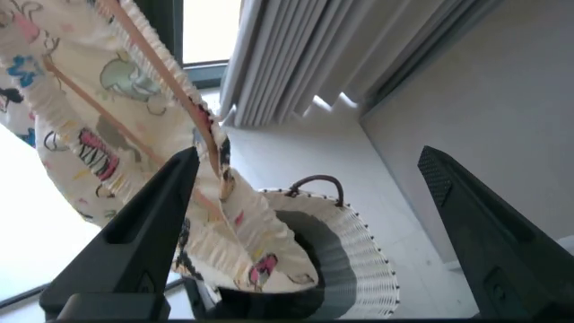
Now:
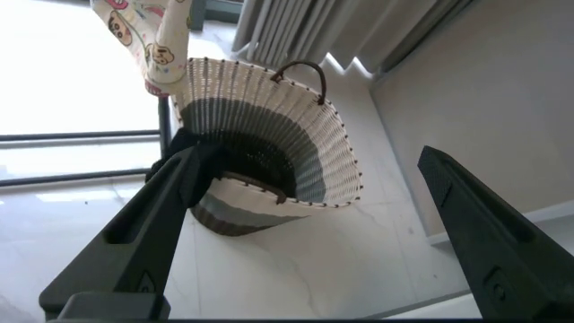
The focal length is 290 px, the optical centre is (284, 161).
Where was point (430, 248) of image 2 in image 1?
[449, 273]
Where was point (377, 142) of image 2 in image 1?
[378, 176]
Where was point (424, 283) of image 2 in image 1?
[451, 313]
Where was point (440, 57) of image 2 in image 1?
[427, 86]
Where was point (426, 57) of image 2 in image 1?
[412, 86]
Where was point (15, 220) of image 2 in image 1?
out of view
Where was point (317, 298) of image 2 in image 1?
out of view
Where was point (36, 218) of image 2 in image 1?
out of view
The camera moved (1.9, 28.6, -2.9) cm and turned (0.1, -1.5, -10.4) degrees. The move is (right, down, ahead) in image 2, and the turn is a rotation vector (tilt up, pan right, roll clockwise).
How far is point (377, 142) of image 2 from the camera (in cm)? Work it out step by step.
Same point in image 1: (378, 176)
Lens distortion: small
Without the rotation = (378, 176) rotated by (-0.1, 1.5, 10.4) degrees = (382, 194)
Parallax in y = 194 - 142 = 52 px
Pixels from centre = 194 - 161 = 33 px
Depth = (focal length * move down - pixels from centre * move ahead) / parallax = (290 * 28.6 - 33 * (-2.9)) / 52 = (8294 - (-95.7)) / 52 = 8389.7 / 52 = 161.3 cm
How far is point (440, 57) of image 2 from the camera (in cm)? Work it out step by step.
Same point in image 1: (427, 86)
Lens distortion: small
Without the rotation = (427, 86) rotated by (-0.1, 1.5, 10.4) degrees = (448, 114)
Parallax in y = 114 - 57 = 57 px
Pixels from centre = 114 - 161 = -47 px
Depth = (focal length * move down - pixels from centre * move ahead) / parallax = (290 * 28.6 - (-47) * (-2.9)) / 57 = (8294 - 136.3) / 57 = 8157.7 / 57 = 143.1 cm
